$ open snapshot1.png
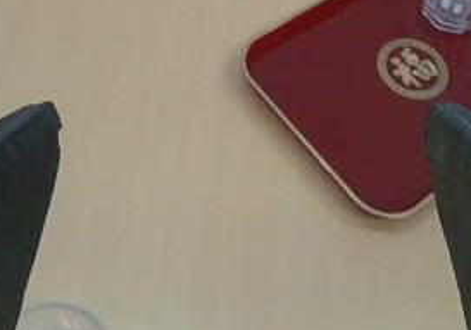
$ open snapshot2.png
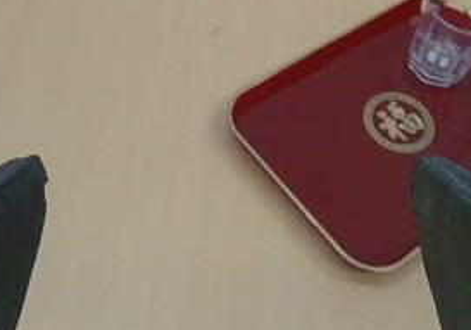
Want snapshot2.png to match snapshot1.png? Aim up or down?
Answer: Down
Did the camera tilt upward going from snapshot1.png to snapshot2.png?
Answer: Yes
